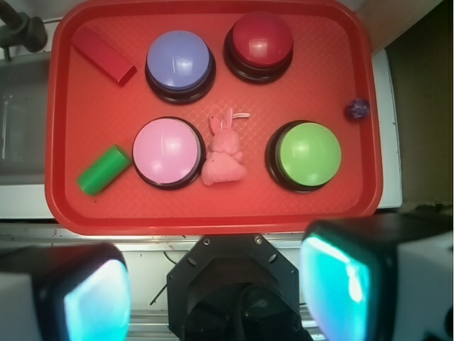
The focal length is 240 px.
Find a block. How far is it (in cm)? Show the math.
Location: (103, 170)
Edge pixels: (82, 190), (124, 152)
Apparent size = √((124 − 82)² + (190 − 152)²) = 57 px
Physical size ≈ 6.4 cm
Distance from the camera = focal length × physical size ÷ apparent size = 240 × 6.4 ÷ 57 = 26.9 cm
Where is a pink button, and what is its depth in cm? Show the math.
Location: (169, 150)
Edge pixels: (167, 117), (167, 188)
Apparent size = 188 − 117 = 71 px
Physical size ≈ 7.8 cm
Distance from the camera = focal length × physical size ÷ apparent size = 240 × 7.8 ÷ 71 = 26.4 cm
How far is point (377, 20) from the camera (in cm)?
27.1
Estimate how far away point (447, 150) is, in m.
0.238
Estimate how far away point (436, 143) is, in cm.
25.2
